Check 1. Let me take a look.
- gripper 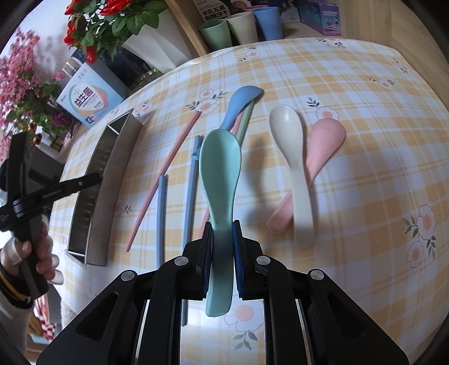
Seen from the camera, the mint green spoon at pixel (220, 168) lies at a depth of 14cm.
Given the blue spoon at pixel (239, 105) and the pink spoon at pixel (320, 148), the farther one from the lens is the blue spoon.
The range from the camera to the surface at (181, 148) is 23cm.
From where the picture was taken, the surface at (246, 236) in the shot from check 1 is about 15cm away.
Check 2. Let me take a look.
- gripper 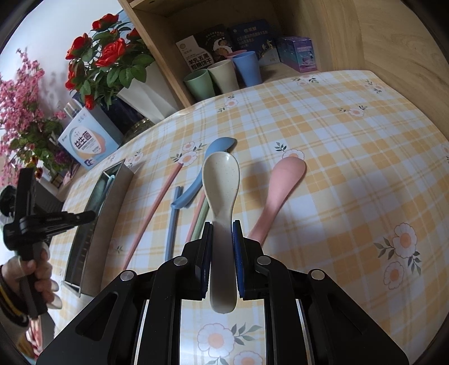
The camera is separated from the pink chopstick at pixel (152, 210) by 25cm.
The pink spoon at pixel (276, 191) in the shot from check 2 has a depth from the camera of 19cm.
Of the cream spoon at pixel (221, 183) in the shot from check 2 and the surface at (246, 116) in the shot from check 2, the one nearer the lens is the cream spoon at pixel (221, 183) in the shot from check 2.
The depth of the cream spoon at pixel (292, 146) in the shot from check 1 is 16cm.
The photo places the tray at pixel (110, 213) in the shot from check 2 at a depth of 27cm.
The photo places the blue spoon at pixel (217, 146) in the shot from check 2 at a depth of 26cm.
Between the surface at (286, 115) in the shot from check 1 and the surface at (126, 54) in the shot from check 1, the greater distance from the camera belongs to the surface at (126, 54) in the shot from check 1.
